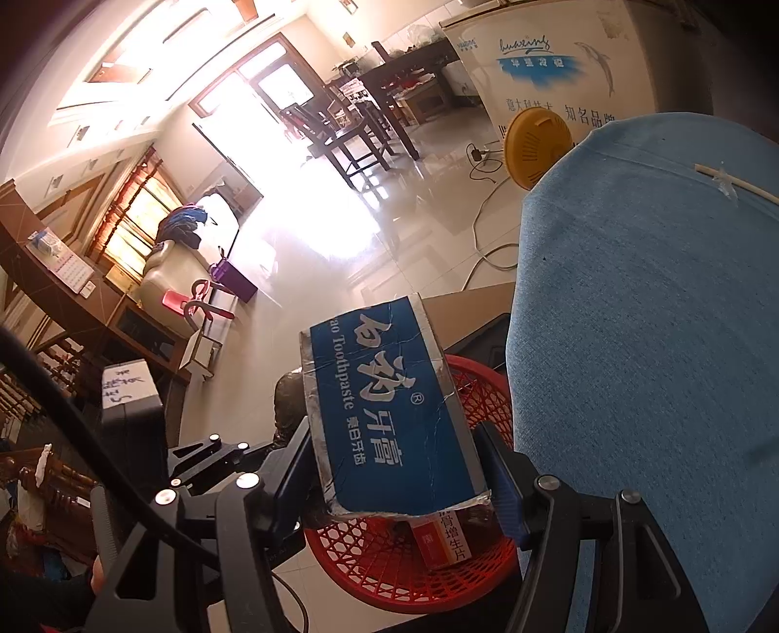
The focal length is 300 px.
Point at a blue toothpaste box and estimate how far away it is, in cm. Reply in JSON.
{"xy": [390, 414], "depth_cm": 10.2}
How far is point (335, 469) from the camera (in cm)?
9.1
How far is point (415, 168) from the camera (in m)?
1.827
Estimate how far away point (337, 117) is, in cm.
291.2
